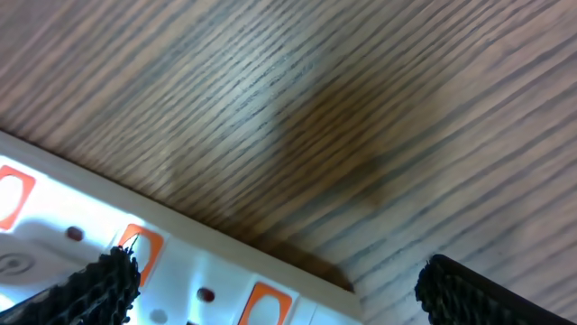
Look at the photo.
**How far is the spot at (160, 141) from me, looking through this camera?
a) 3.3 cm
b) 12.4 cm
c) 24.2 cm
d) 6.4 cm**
b) 12.4 cm

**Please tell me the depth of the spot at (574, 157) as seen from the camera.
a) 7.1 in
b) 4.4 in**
b) 4.4 in

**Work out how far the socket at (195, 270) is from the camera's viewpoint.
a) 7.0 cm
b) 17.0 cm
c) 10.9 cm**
c) 10.9 cm

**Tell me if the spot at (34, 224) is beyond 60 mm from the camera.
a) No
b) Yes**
b) Yes

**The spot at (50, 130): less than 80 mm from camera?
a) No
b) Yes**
a) No

